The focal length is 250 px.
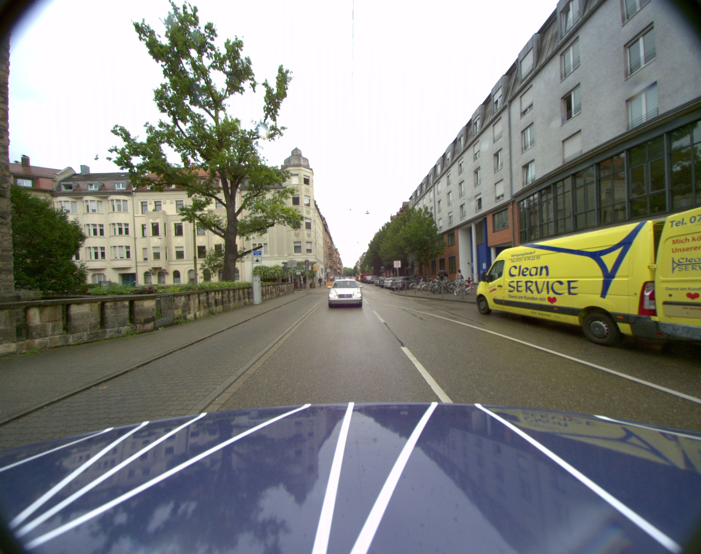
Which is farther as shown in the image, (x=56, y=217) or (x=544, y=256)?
(x=56, y=217)

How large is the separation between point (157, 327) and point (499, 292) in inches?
437

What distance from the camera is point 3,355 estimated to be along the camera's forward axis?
4848 mm

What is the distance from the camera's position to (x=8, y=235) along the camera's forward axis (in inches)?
272

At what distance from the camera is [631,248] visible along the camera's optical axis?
15.1 feet

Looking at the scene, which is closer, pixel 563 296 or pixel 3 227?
pixel 563 296

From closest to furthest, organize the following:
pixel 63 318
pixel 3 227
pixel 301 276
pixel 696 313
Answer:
pixel 696 313 → pixel 63 318 → pixel 3 227 → pixel 301 276

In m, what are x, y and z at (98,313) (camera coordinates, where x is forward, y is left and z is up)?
(6.24, 6.42, -0.85)

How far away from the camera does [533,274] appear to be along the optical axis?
6.90 meters

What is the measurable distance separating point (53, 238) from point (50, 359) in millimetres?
7886

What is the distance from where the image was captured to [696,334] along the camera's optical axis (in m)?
3.67

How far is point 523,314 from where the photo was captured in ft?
23.9

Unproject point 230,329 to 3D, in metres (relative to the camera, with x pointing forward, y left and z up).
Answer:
(8.15, 4.02, -1.64)

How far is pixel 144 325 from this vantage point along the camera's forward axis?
7.00m

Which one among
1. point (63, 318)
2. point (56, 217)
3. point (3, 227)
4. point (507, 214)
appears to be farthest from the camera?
point (507, 214)

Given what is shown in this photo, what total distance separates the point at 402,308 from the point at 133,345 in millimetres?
10352

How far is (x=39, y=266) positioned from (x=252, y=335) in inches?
438

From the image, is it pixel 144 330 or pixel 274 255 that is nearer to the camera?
pixel 144 330

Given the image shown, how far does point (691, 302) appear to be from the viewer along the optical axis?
12.1ft

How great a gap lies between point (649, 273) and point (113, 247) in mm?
53295

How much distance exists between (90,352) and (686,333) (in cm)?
1147

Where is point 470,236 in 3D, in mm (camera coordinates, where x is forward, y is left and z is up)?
(31329, -15151, 5498)

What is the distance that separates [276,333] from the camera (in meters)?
7.36
